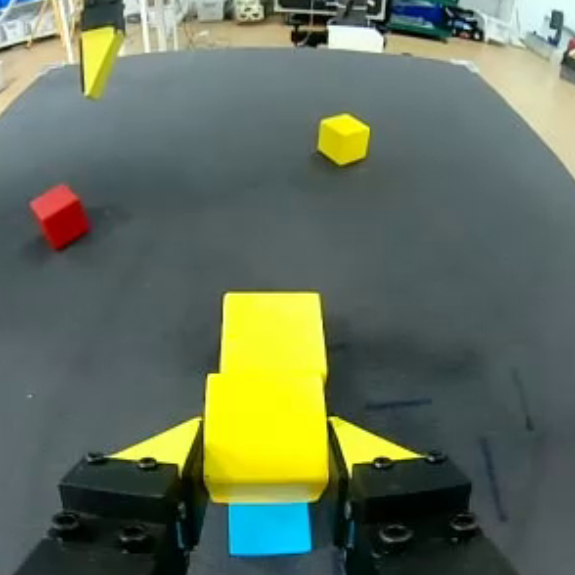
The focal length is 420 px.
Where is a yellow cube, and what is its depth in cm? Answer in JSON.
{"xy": [343, 135], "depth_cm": 31.7}
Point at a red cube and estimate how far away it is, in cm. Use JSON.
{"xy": [61, 214], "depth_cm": 25.2}
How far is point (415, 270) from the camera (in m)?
0.257
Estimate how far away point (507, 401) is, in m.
0.195
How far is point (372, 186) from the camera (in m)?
0.315
